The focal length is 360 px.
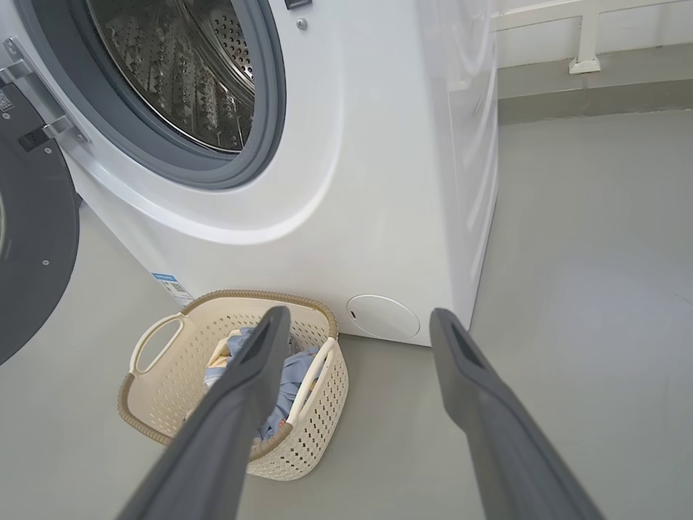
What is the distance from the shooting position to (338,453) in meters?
0.446

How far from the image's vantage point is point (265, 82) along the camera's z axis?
31.0 centimetres

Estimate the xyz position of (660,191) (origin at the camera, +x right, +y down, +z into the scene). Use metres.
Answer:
(0.558, -0.123, 0.616)

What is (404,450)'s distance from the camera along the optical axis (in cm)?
42.7

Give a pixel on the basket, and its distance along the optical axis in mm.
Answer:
[162,383], 499 mm

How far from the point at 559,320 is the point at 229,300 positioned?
18.97 inches

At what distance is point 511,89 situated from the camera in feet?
3.014

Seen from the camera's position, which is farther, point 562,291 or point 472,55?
point 562,291

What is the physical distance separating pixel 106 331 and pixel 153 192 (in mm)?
453

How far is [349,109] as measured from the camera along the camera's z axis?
28.1 centimetres

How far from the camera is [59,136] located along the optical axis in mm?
452

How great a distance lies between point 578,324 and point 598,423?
136 millimetres

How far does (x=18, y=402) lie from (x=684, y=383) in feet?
3.562

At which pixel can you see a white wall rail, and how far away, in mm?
(589,39), 821 mm

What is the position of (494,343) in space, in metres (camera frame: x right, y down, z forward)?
(0.206, 0.116, 0.494)

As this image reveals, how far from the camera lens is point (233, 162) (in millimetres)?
401

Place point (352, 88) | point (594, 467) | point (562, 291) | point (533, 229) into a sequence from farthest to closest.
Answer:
point (533, 229) > point (562, 291) > point (594, 467) > point (352, 88)

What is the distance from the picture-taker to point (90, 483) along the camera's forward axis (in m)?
0.510

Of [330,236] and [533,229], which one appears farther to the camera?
[533,229]
